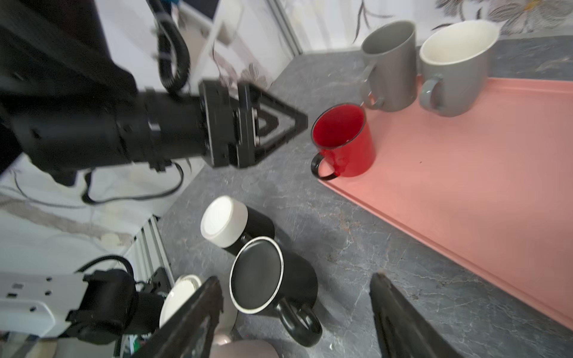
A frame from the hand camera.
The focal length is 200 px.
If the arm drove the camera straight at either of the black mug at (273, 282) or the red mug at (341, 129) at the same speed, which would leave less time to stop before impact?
the black mug
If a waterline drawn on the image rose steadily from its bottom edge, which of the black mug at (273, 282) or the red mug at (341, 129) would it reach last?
the red mug
